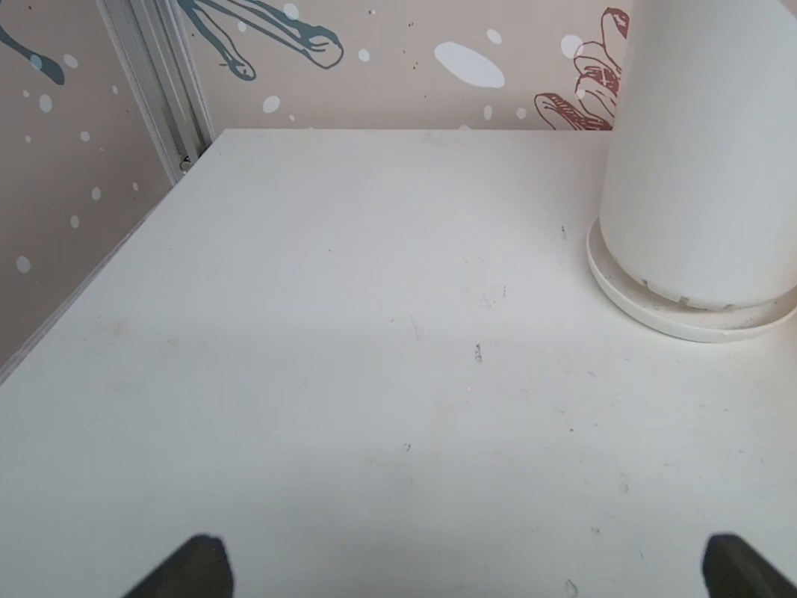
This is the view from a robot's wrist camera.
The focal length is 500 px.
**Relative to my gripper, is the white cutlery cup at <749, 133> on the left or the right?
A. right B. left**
A. right

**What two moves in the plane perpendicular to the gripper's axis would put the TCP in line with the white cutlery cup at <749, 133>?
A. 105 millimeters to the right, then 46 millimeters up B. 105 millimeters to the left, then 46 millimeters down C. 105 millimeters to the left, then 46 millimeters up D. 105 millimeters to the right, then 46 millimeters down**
A. 105 millimeters to the right, then 46 millimeters up

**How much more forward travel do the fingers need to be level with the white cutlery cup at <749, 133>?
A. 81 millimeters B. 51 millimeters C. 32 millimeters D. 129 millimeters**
D. 129 millimeters

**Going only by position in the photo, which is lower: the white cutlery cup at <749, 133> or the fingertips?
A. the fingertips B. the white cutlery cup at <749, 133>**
A. the fingertips

